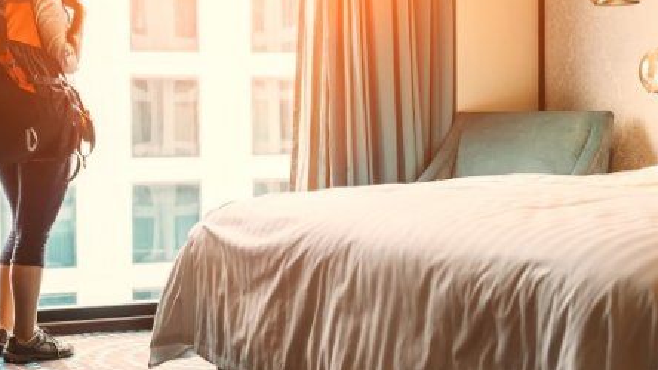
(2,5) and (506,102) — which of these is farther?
(506,102)

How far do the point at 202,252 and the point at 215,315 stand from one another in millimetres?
186

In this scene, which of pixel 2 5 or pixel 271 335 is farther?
pixel 2 5

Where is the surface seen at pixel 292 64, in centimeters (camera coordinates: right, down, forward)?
(-16, -54, 525)

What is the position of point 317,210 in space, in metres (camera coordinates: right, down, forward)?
(-0.02, 0.06, 2.50)

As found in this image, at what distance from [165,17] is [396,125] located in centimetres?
111

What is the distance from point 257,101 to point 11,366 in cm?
183

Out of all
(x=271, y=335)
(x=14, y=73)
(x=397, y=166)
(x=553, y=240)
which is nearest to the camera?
(x=553, y=240)

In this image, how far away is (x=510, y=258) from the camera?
1803 mm

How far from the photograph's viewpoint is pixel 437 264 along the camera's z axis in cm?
195

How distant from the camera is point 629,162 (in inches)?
185

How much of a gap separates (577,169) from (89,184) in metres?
2.07

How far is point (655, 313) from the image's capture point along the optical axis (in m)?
1.51

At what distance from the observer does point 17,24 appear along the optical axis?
371 centimetres

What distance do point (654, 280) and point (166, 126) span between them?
12.3ft

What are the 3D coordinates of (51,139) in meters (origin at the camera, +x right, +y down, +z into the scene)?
(-0.90, -0.15, 3.76)

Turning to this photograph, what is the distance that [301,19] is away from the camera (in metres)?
4.86

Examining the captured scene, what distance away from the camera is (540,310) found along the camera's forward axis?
1.69 meters

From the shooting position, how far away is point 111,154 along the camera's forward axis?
5.03 m

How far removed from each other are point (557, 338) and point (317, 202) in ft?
3.46

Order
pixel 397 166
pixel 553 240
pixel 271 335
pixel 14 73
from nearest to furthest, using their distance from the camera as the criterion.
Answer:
pixel 553 240
pixel 271 335
pixel 14 73
pixel 397 166

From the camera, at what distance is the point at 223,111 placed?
5173 millimetres
